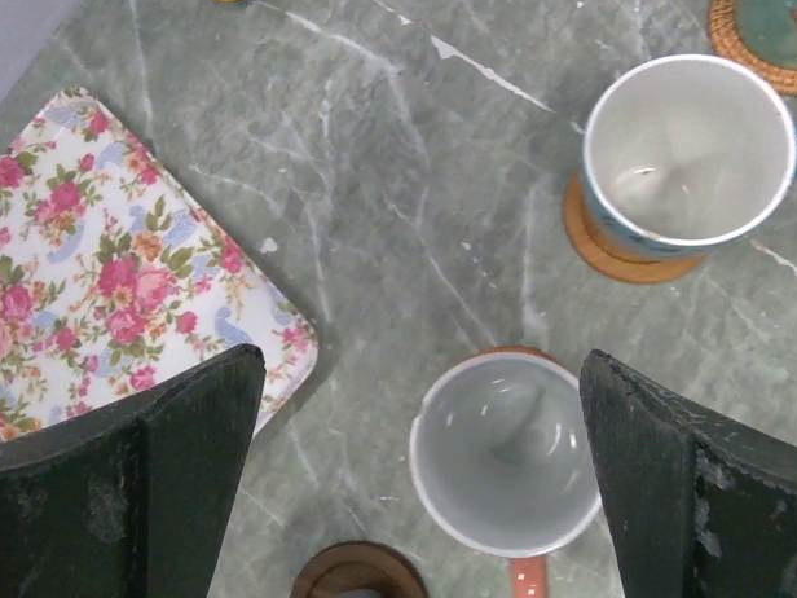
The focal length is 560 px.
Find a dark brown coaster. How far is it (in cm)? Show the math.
Position in the image: (348, 566)
Endpoints: (303, 569), (414, 569)
Span in pixels = 414 - 303 = 111 px
Physical span ≈ 7.0 cm
Distance = focal length · physical span / span in pixels = 560 · 7.0 / 111 = 35.3 cm
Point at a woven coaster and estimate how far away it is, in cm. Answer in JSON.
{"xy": [795, 80], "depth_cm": 32.1}
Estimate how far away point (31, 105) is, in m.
0.44
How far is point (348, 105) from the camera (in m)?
0.38
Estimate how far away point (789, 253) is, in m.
0.32
